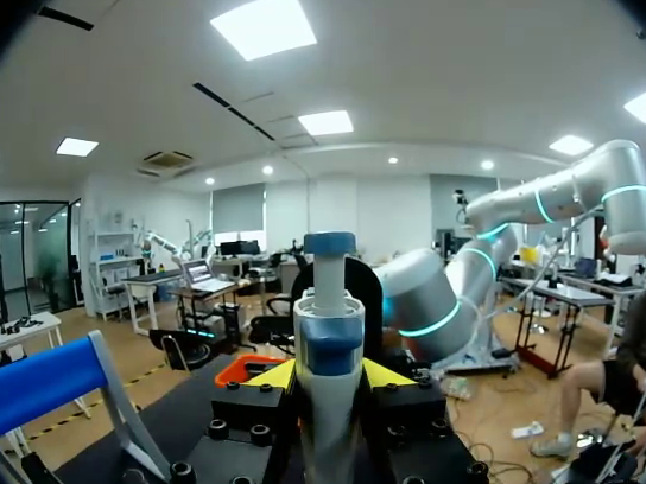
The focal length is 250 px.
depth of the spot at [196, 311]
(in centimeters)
Maybe 263 cm.

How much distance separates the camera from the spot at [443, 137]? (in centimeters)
The spot at [443, 137] sits about 315 cm away.

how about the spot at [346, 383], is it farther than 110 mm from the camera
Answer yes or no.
No

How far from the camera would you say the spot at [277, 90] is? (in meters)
Depth: 2.16 m.

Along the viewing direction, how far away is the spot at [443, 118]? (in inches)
Its depth is about 102 in.

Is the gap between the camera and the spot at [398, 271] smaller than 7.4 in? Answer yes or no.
No

